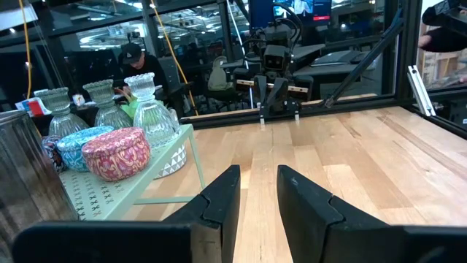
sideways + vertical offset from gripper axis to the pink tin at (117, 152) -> left: 12.5 centimeters, then down: 3.9 centimeters
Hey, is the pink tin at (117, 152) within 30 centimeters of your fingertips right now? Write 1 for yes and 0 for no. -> 1
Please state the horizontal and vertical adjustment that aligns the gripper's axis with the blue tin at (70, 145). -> left: 19.5 centimeters, then down: 4.5 centimeters
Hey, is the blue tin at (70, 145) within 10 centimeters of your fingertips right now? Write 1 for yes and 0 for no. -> 0
